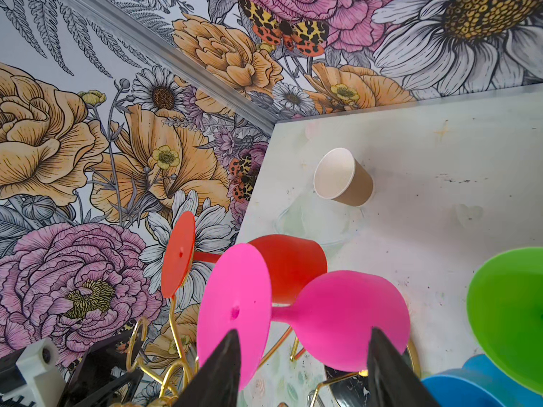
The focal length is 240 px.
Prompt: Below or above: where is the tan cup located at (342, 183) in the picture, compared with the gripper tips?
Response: Above.

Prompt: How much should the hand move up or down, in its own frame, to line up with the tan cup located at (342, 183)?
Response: Down 2.5 in.

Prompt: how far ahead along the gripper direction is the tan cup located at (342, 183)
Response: 12.2 in.

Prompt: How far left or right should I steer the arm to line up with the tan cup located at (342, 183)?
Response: Right 2.7 in.

